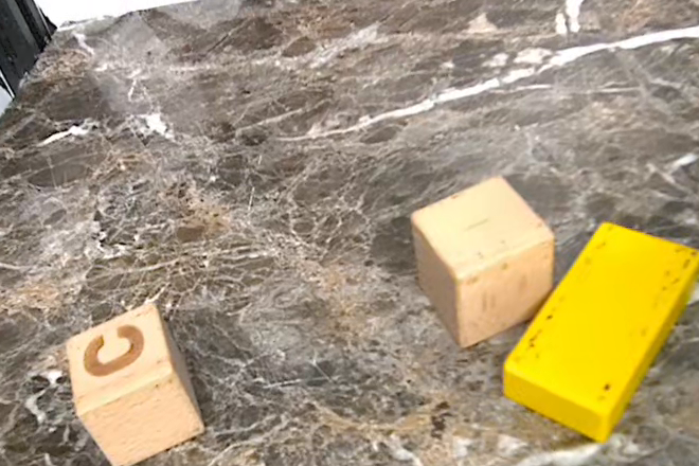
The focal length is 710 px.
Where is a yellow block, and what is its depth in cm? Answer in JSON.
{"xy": [595, 336], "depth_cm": 18.6}
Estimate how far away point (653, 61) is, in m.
0.273
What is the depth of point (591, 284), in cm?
19.6
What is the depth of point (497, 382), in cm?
20.2
